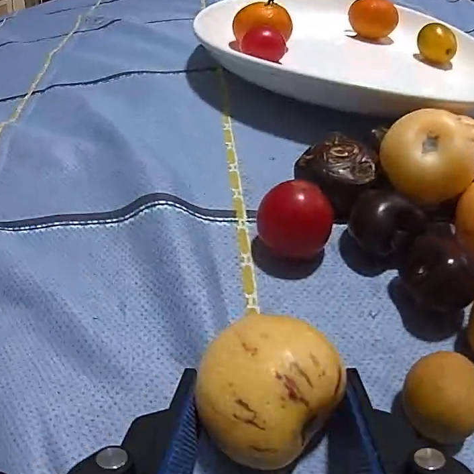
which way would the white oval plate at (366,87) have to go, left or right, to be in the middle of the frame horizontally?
left

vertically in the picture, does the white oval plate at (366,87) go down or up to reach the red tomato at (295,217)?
down

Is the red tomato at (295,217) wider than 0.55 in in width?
yes

